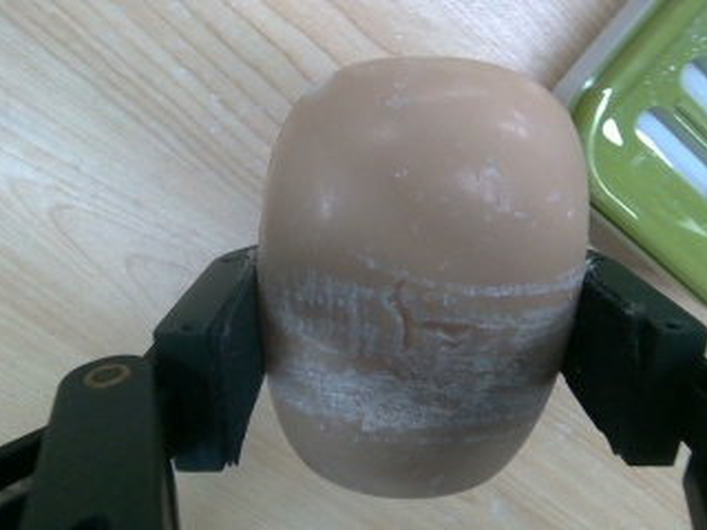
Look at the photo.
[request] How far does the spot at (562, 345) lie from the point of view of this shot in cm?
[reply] 8.4cm
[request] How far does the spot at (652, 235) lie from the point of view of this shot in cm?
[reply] 12.9cm
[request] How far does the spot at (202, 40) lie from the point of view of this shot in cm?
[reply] 14.9cm
